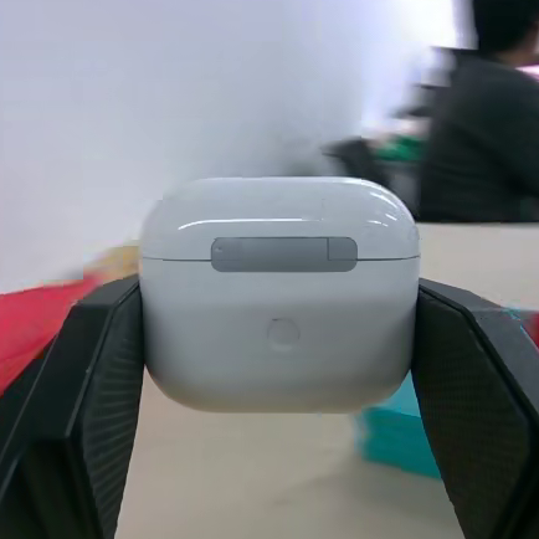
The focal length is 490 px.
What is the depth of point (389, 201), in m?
0.085
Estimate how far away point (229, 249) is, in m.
0.086
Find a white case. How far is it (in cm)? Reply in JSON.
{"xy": [273, 316], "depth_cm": 8.6}
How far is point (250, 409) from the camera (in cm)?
9.0
